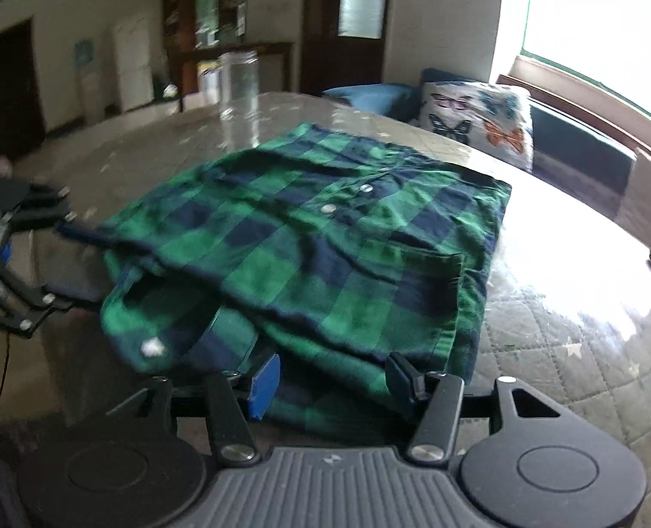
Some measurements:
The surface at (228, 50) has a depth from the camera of 84 inches.
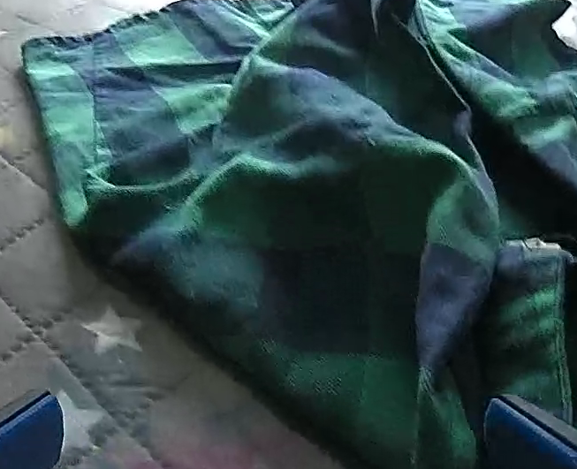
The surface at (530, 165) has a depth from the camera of 11 inches.
